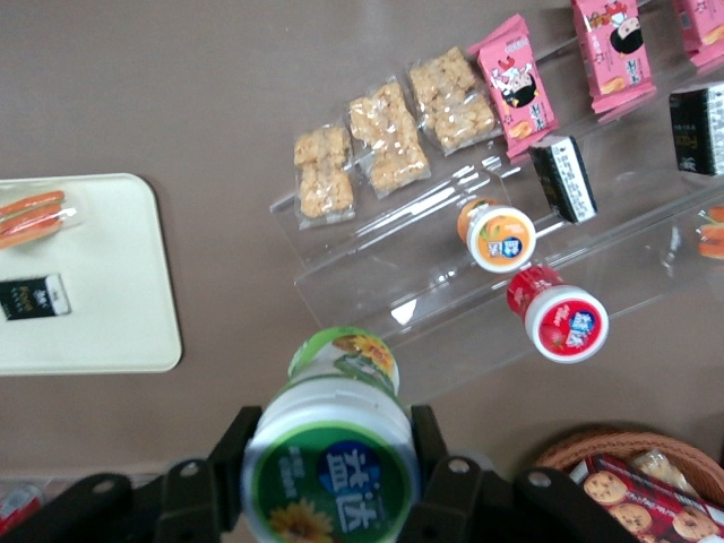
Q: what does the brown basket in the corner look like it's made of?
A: it looks like woven wicker.
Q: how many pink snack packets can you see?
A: three pink packets
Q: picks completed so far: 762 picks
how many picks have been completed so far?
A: 762 picks have been completed so far.
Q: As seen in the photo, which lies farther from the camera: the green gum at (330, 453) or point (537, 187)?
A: It would be point (537, 187).
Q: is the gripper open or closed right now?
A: it's closed around a white and green tub.
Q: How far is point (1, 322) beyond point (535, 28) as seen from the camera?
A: Roughly 131 mm farther from the camera.
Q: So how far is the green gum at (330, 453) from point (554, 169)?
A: Close to 330 mm.
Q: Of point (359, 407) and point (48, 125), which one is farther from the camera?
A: Point (48, 125), by depth.
